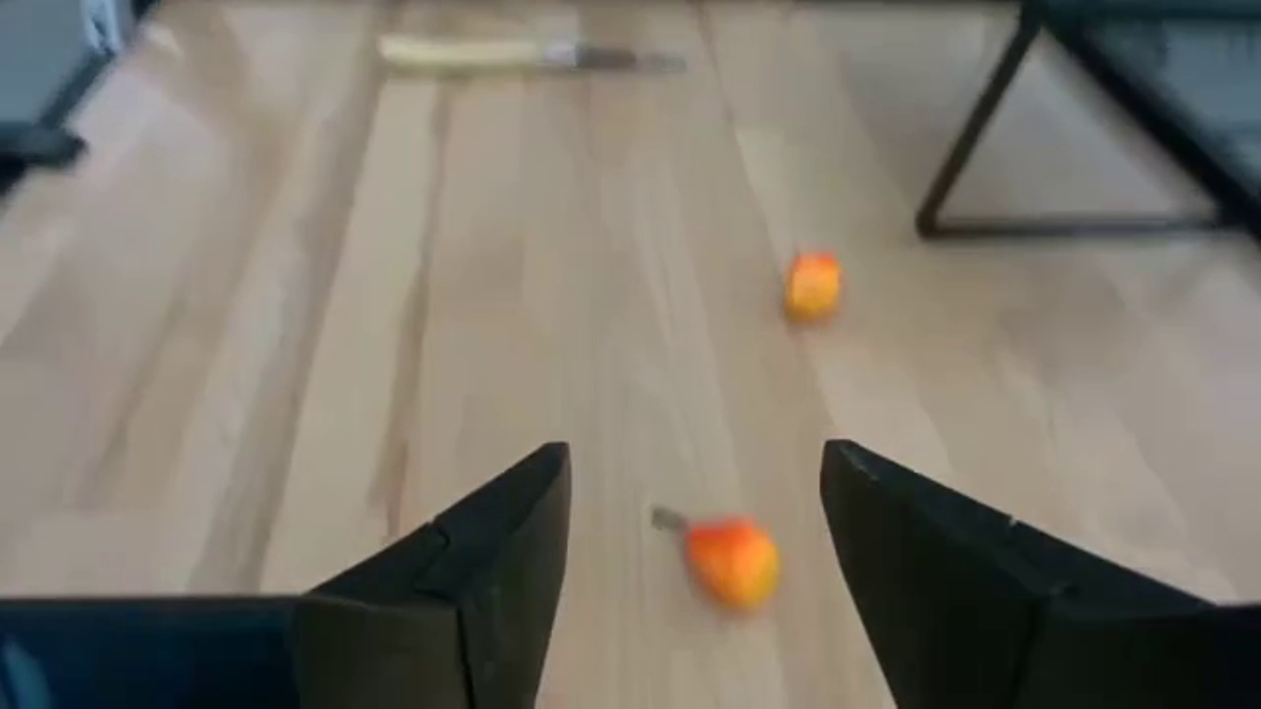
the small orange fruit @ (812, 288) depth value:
31 cm
